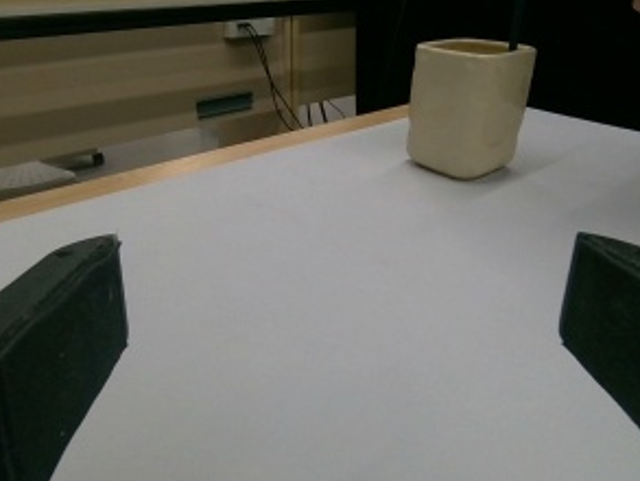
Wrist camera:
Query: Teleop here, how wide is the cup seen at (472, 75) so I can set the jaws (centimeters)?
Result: 9.8cm
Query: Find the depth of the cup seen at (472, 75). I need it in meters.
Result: 0.373m
